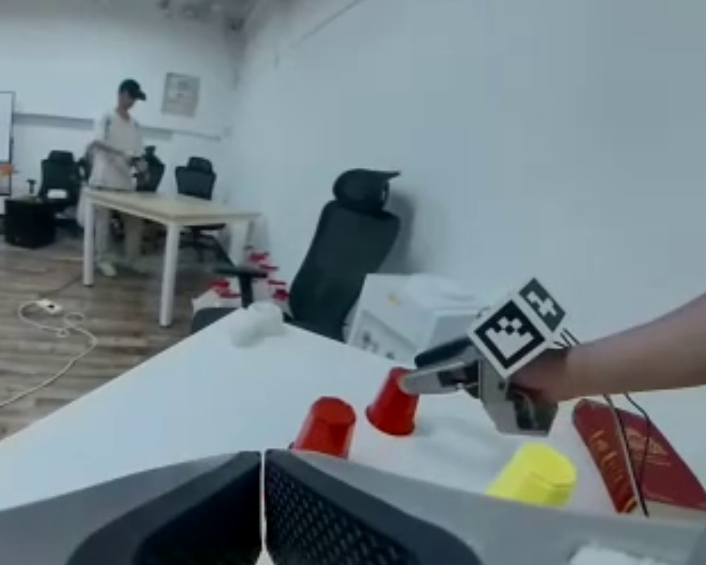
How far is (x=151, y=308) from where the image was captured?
85.67 inches

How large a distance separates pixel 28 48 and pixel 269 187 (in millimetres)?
3939

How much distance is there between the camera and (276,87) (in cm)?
272.5

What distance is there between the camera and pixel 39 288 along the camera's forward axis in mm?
1897

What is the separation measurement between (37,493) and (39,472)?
0.026 m

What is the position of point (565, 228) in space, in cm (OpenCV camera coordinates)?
(55.0, -13.2, 85.7)

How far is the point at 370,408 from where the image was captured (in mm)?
491

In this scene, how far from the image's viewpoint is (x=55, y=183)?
10.393 ft

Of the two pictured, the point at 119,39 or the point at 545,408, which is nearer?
the point at 545,408

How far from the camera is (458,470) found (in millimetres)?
428

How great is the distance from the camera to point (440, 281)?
41.13 inches

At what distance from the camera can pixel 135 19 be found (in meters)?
3.227

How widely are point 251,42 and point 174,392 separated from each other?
4.577 m

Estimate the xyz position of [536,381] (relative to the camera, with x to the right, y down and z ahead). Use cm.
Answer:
(19.7, 10.3, 35.7)

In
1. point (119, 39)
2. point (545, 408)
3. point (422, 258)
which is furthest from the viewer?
point (119, 39)

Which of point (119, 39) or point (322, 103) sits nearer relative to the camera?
point (322, 103)

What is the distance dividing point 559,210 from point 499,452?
25.93 inches

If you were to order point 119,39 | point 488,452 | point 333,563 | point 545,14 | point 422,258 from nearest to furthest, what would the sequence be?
1. point 333,563
2. point 488,452
3. point 545,14
4. point 422,258
5. point 119,39

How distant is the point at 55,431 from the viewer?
0.269m

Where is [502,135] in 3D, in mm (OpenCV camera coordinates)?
(467, -437, 1011)

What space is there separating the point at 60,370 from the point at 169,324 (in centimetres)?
81.6

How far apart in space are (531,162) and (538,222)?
0.169 m

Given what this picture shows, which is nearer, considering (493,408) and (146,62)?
(493,408)
